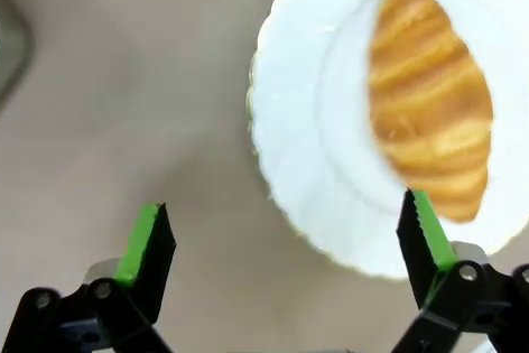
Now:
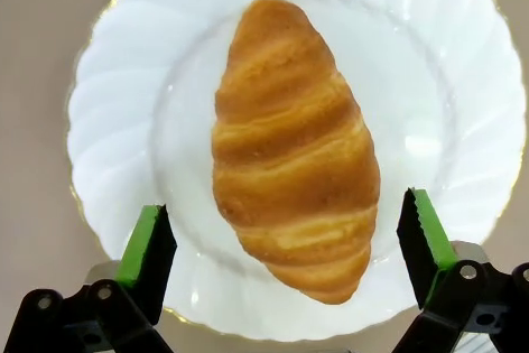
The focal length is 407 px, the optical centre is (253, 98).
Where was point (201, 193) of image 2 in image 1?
[359, 134]
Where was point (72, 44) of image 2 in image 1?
[246, 20]
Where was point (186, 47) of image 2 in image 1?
[346, 16]
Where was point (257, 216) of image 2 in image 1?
[420, 130]
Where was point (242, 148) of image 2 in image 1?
[403, 80]
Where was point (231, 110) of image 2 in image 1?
[389, 56]
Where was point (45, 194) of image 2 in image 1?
[211, 157]
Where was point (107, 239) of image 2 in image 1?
[277, 187]
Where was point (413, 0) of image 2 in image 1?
out of view
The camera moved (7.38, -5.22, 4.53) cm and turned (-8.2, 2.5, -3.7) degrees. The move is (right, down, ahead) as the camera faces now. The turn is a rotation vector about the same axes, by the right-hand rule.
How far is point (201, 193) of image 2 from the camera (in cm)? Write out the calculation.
In image 1: (359, 134)
Lens distortion: small
Corrected for the turn = (359, 134) rotated by (8.2, -2.5, 3.7) degrees = (339, 82)
Shift in x = 339 - 201 = 138 px
Pixels from centre = 339 - 253 = 86 px
Depth = (focal length · move right - pixels from centre · move ahead) / shift = (407 · 7.38 - 86 · 4.53) / 138 = (3003.66 - 389.58) / 138 = 2614.08 / 138 = 18.9 cm
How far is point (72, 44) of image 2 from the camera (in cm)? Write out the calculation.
In image 1: (246, 20)
Lens distortion: too large to triangulate
Depth by eye ≈ 17.5 cm
